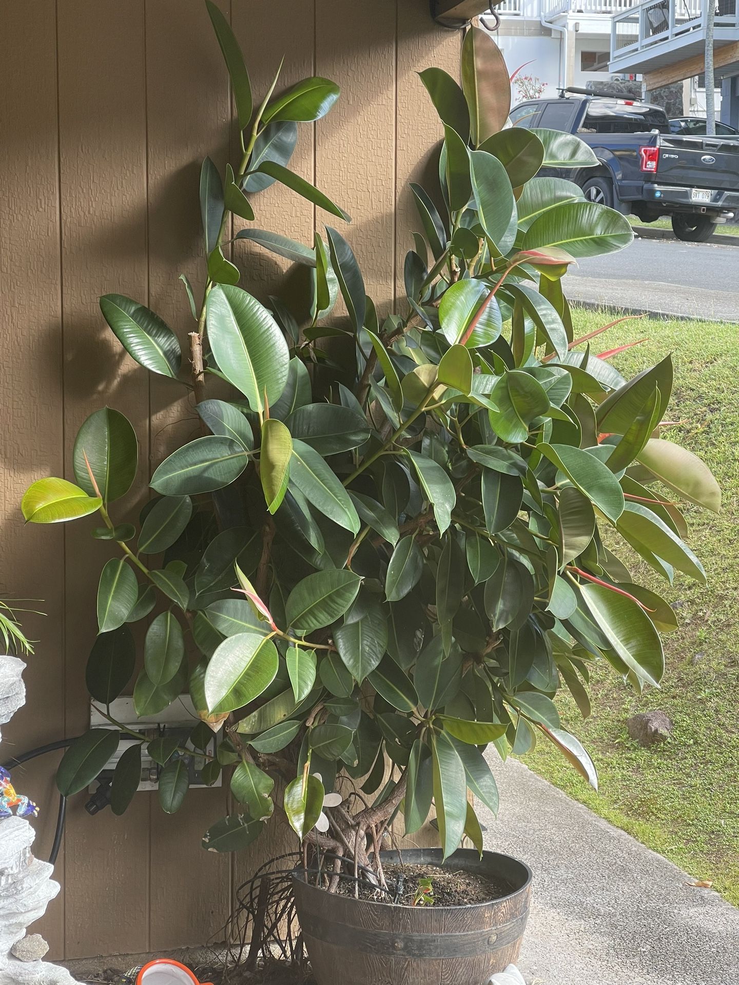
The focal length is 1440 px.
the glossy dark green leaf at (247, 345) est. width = 0.13 m
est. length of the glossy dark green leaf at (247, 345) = 0.25 m
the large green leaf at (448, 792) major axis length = 0.24 m
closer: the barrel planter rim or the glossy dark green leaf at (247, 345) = the glossy dark green leaf
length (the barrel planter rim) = 0.55 m
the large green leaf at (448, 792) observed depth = 2.87 m
